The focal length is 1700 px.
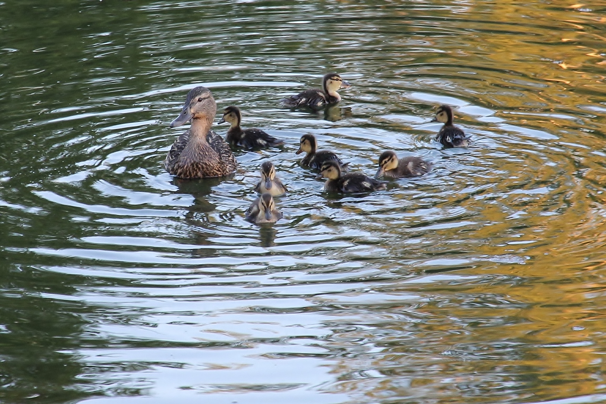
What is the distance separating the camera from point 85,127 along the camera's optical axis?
15.7 meters

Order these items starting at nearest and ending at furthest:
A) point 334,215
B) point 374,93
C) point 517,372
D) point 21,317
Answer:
point 517,372
point 21,317
point 334,215
point 374,93

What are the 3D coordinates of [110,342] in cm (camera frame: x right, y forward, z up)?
(-99, 873, -72)

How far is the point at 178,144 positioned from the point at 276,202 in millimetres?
2275

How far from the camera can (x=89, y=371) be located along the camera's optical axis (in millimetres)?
8258

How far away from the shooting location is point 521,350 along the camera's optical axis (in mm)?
8227

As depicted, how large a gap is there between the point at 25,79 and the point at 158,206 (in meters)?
6.53

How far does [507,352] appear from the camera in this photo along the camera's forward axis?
821 cm

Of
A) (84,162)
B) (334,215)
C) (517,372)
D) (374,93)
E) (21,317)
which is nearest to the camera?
(517,372)

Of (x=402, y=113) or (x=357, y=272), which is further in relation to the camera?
(x=402, y=113)

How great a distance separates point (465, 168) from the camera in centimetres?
1319

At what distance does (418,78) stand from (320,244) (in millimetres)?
7602

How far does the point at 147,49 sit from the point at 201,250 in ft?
33.6

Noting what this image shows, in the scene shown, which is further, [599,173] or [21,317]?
[599,173]

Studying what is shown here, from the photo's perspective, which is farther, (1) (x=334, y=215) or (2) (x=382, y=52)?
(2) (x=382, y=52)

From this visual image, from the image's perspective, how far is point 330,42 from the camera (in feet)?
68.4

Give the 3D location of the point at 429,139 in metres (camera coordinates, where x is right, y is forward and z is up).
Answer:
(1.10, 14.80, 0.54)

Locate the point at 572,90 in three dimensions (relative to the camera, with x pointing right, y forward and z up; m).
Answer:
(2.63, 16.61, 1.09)

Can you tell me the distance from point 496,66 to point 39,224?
323 inches

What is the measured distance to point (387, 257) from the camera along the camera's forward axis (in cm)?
1022

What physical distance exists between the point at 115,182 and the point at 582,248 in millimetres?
4360

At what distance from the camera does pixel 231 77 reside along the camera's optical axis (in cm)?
1862

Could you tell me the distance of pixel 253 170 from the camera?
1443cm
